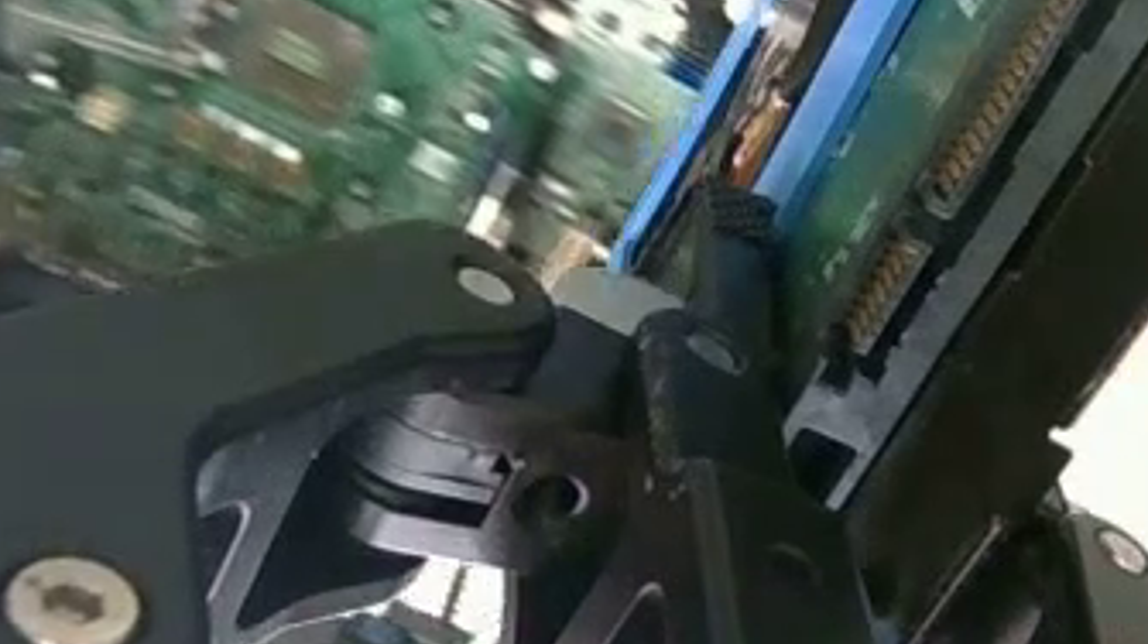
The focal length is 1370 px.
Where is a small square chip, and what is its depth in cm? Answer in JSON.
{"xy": [299, 59], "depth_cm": 47.2}
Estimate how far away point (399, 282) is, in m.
0.102
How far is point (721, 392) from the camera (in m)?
0.111
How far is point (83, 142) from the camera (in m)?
0.492
